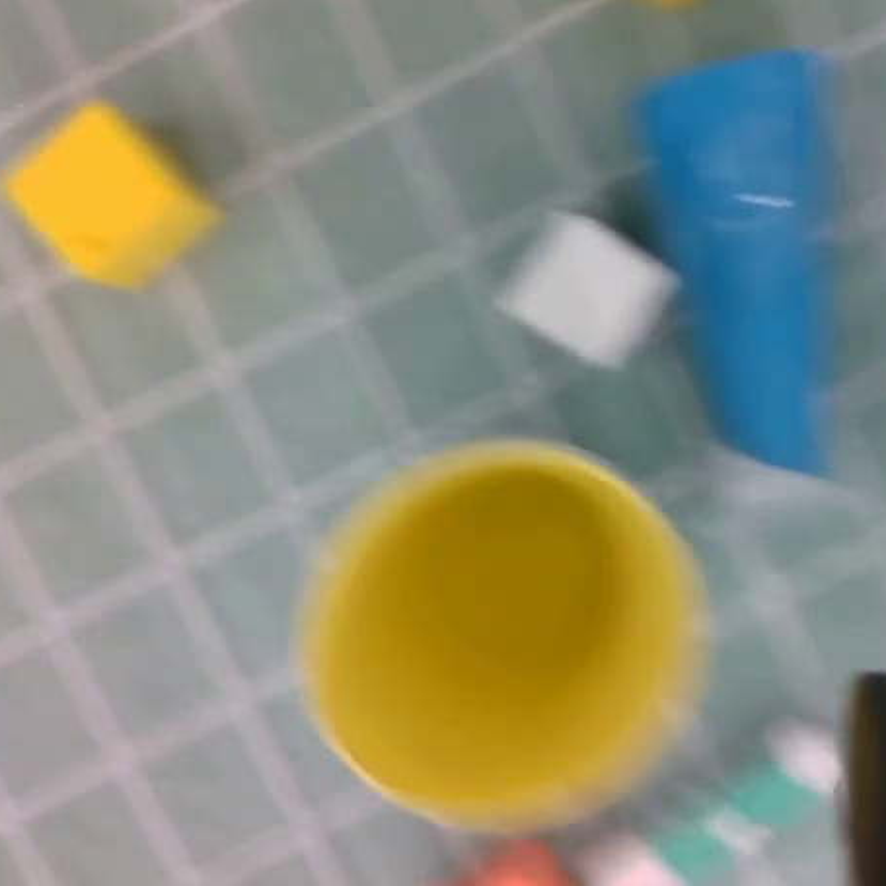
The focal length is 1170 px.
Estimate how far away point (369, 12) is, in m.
0.36
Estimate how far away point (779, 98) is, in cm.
32.9
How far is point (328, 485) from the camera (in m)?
0.38
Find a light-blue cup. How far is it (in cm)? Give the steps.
Position in the image: (737, 131)
Endpoints: (732, 60), (757, 458)
Size in pixels = √((757 − 732)² + (458 − 60)²) = 399 px
Physical size ≈ 11.4 cm
Depth = focal length × physical size ÷ size in pixels = 1170 × 11.4 ÷ 399 = 33.4 cm
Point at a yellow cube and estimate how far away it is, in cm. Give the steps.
Position in the image: (96, 185)
Endpoints: (46, 137), (167, 262)
Size in pixels = √((167 − 46)² + (262 − 137)²) = 174 px
Physical size ≈ 4.9 cm
Depth = focal length × physical size ÷ size in pixels = 1170 × 4.9 ÷ 174 = 32.9 cm
